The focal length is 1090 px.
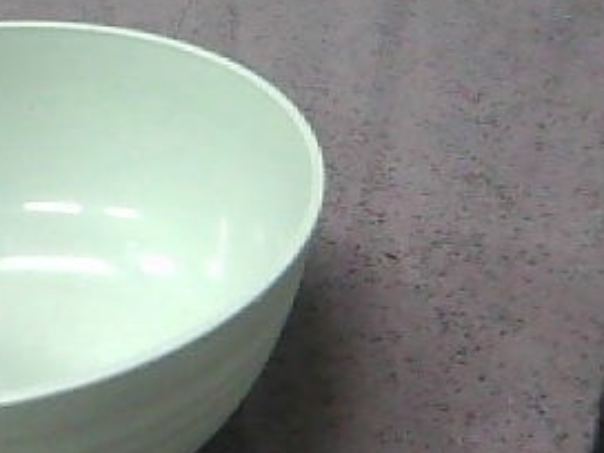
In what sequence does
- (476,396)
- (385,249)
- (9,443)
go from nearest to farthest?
(9,443) < (476,396) < (385,249)

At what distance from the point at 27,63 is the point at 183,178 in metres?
0.07

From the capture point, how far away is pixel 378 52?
601mm

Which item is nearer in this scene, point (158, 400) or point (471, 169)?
point (158, 400)

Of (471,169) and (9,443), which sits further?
(471,169)

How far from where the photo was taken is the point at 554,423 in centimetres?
37.0

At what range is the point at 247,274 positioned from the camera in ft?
1.18

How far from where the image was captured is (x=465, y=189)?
486mm

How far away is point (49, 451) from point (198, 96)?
0.529ft

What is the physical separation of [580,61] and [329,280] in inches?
9.63

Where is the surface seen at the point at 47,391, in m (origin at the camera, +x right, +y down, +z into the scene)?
(-0.054, 0.035, 0.232)

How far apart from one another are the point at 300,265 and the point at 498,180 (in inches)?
8.94

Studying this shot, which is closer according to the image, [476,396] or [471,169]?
[476,396]

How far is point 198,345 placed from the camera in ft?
0.82

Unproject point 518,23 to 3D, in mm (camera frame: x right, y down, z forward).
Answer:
(124, -117, 637)

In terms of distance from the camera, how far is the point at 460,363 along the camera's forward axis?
392 millimetres

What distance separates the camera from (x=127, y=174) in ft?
1.31

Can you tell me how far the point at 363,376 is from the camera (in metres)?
0.38

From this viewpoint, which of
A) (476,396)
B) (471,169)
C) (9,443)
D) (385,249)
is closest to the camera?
(9,443)

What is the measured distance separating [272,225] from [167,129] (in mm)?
68

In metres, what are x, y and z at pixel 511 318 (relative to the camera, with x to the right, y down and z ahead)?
(0.077, 0.034, 0.414)

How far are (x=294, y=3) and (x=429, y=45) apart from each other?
0.09 m

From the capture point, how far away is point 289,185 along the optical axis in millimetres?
329
